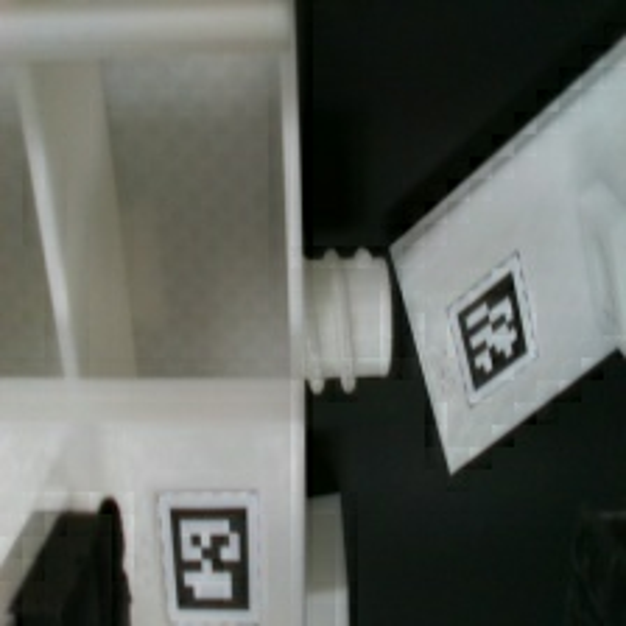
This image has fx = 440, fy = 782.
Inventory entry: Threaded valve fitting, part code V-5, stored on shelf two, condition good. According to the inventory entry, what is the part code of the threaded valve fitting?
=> V-5
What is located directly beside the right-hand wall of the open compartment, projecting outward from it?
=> A white ridged cylindrical piece
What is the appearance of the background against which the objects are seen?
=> The background is a plain, very dark, nearly black surface.
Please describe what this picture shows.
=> The picture shows a whitish open-topped container with a ridged cylindrical projection on its side, next to a tilted pale panel, with a square black-and-white marker on each.
For the log: distance between the spot at 266,280 and the point located at 155,224? [mm] Leave out the unit.
=> 40
